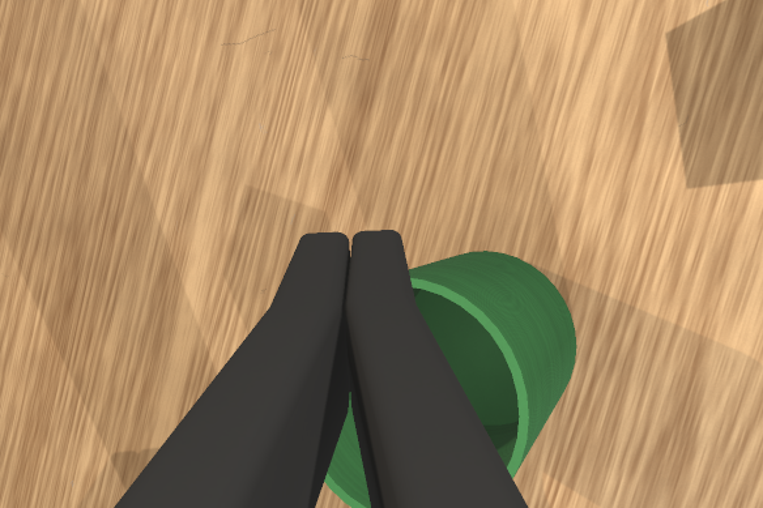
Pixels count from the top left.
The axial distance from the jaws to the point at [612, 345] is 13.8 cm.
The axial distance from the jaws to the point at [129, 254] is 24.2 cm.
The axial distance from the jaws to the point at [75, 171] is 27.2 cm.
